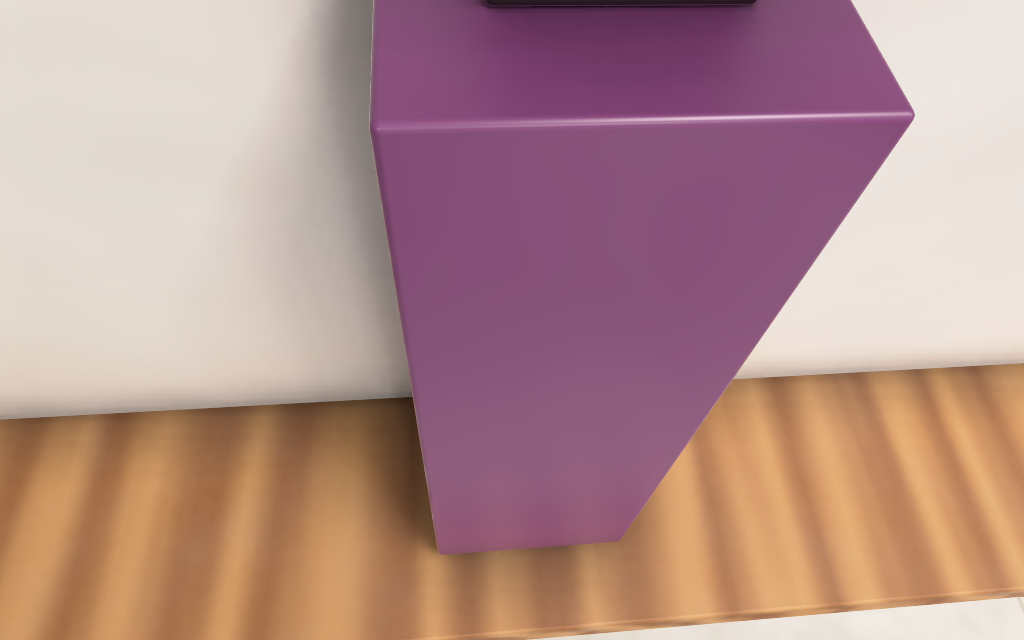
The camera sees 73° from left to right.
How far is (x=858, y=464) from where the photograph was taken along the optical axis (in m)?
0.422

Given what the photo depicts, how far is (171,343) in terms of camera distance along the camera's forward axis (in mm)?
355

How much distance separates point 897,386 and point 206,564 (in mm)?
433

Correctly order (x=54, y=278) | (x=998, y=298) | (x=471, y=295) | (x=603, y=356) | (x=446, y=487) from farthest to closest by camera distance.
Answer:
(x=998, y=298)
(x=54, y=278)
(x=446, y=487)
(x=603, y=356)
(x=471, y=295)

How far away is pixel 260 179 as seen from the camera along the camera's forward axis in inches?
10.36

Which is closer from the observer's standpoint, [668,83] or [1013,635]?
[668,83]

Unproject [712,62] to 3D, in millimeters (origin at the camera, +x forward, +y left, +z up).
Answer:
(131, -38, 49)

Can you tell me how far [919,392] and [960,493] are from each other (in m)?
0.067

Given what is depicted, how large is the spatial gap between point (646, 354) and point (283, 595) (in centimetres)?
27.0

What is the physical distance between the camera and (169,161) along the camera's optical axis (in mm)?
252

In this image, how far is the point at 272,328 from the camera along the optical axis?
13.84 inches

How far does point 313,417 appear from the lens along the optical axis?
0.421 m

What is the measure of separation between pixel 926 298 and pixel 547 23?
33.5 centimetres

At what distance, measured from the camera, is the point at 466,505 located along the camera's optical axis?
0.300 m

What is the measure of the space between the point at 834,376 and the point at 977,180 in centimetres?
18.3

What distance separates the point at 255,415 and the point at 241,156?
0.212 meters

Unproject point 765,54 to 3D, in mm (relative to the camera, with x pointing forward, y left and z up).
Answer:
(133, -49, 51)

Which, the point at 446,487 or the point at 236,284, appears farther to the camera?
the point at 236,284

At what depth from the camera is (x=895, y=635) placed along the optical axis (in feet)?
3.322

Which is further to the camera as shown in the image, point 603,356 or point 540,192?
point 603,356

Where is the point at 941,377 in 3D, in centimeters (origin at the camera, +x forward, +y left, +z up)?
(45.8, -28.4, -3.8)

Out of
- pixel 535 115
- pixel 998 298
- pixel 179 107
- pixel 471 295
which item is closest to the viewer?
pixel 535 115

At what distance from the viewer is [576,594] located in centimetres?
37.4
